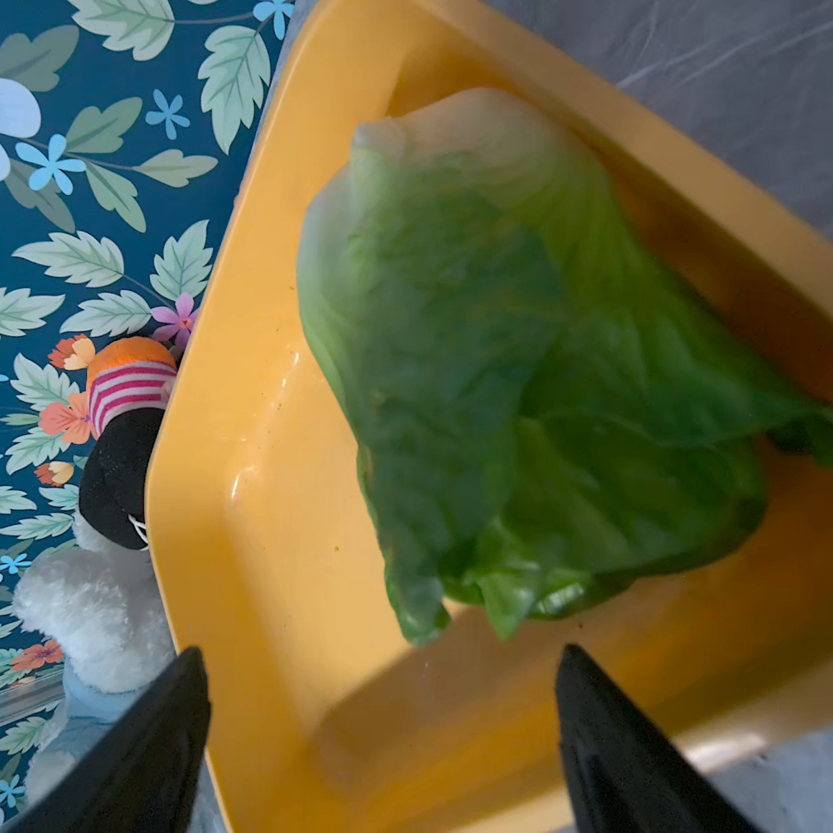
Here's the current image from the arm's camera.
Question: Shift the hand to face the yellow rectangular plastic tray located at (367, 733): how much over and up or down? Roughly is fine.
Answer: 2mm to the left, 199mm down

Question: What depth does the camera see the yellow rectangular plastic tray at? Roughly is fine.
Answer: 277mm

